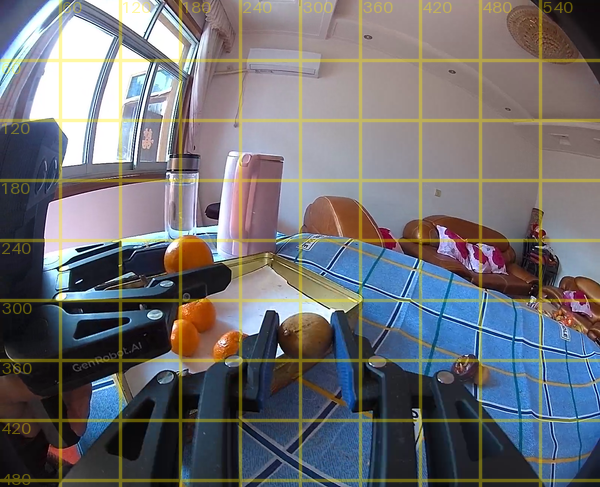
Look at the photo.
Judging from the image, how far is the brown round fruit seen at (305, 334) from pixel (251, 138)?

8.5 feet

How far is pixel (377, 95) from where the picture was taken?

6.8 feet

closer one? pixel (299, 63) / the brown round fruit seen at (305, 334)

the brown round fruit seen at (305, 334)

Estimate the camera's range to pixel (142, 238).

1.4 feet

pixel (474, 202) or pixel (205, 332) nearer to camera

pixel (205, 332)

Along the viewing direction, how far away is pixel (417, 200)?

8.3 feet

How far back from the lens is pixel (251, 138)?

7.4 feet

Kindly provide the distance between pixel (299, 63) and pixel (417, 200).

7.0 feet

